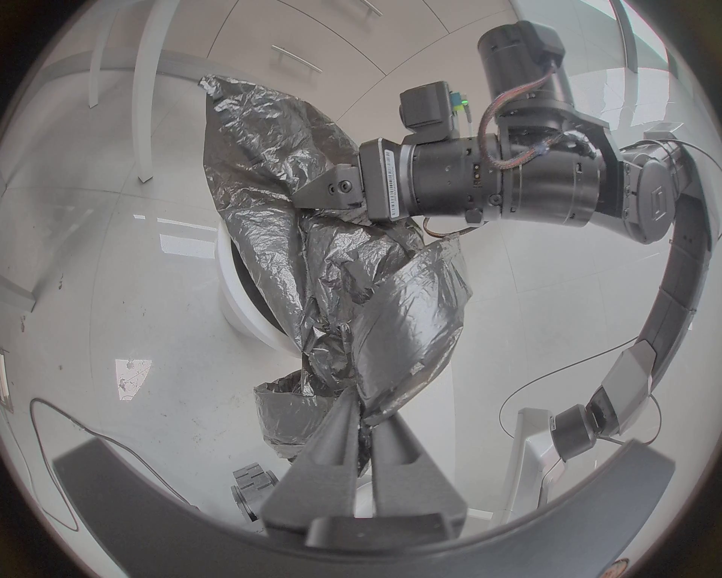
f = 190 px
The additional distance from the camera to the point at column 444, row 400, beyond the point at column 232, row 207, is 0.713 m.
The distance from the point at column 228, row 260 to the point at column 444, row 400 is 1.059 m.
Seen from the camera, the point at column 244, row 385 lies at a depth of 0.308 m.
Out of the point at column 509, row 391 and the point at column 228, row 260, closest to the camera is the point at column 228, row 260.
From where the picture was taken, the point at column 249, row 322 is about 0.143 m away.
